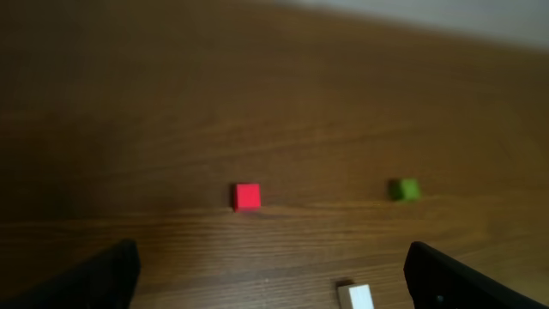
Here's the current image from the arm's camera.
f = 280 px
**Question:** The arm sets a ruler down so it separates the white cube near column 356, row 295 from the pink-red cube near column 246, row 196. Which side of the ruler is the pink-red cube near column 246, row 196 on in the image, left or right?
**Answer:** Left

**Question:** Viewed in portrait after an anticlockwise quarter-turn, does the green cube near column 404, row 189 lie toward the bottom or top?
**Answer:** Top

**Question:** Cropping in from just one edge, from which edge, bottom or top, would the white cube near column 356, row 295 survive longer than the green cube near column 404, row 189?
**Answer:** Top

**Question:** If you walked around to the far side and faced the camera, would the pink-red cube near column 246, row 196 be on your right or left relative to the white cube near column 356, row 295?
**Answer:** Right

